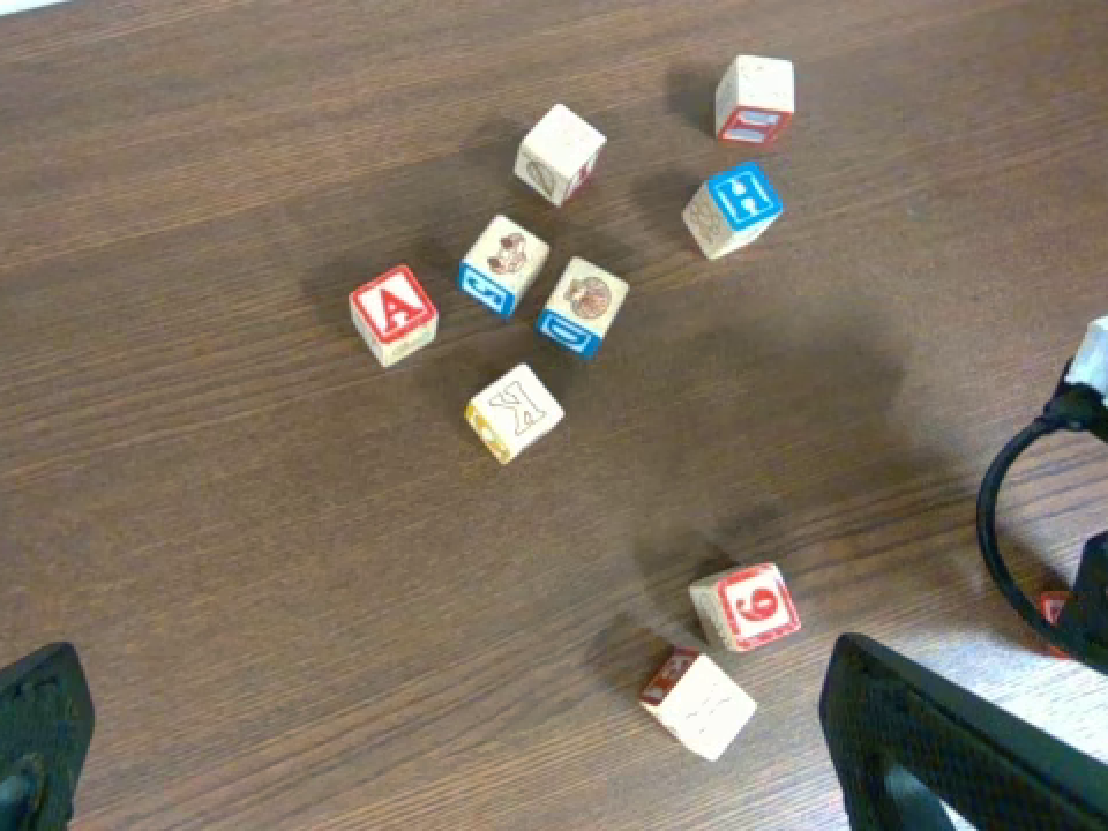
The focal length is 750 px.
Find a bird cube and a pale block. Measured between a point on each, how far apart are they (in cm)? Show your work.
Bird cube: at (564, 141), depth ≈ 36.9 cm
Pale block: at (513, 414), depth ≈ 32.9 cm
Difference across the image ≈ 13.7 cm
Depth difference = 36.9 - 32.9 = 4.0 cm
Straight-line distance = sqrt(difference across the image^2 + depth difference^2) = sqrt(13.7^2 + 4.0^2) = 14.3 cm
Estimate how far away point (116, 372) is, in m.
0.35
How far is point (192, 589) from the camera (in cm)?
32.9
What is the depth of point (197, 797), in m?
0.31
